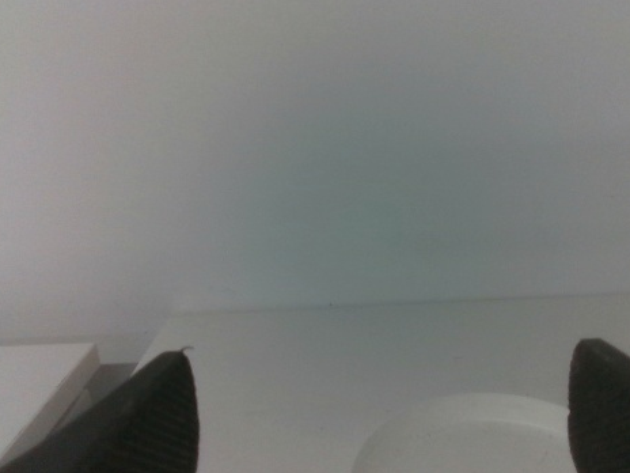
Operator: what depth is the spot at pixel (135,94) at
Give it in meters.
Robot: 0.616 meters, roughly.
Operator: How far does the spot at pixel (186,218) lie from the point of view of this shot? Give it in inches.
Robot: 25.9 inches from the camera.
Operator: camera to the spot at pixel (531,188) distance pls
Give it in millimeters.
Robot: The depth is 624 millimeters.
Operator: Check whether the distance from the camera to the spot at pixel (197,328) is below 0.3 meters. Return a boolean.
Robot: False
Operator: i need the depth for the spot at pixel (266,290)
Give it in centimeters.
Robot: Close to 68.3 centimeters.
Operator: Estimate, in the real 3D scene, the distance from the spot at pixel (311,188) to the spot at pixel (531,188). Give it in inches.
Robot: I get 9.0 inches.
